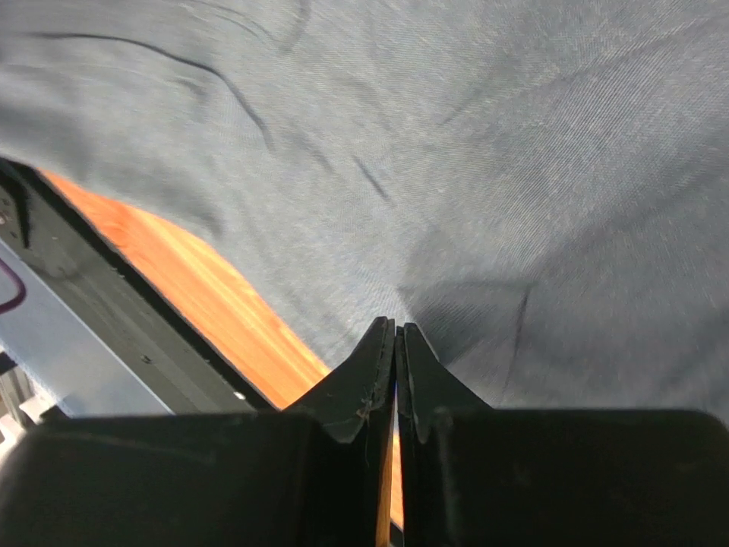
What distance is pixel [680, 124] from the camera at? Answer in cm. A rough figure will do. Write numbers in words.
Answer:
nine centimetres
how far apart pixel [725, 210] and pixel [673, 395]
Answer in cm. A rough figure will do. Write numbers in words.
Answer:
six centimetres
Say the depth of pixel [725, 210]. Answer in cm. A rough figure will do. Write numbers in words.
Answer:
ten centimetres
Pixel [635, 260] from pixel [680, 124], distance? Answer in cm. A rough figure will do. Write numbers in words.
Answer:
four centimetres
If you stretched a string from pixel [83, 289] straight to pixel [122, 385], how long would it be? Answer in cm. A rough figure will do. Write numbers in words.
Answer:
twelve centimetres
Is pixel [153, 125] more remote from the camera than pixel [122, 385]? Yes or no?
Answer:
no
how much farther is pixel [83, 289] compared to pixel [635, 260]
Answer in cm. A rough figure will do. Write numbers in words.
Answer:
twenty-seven centimetres
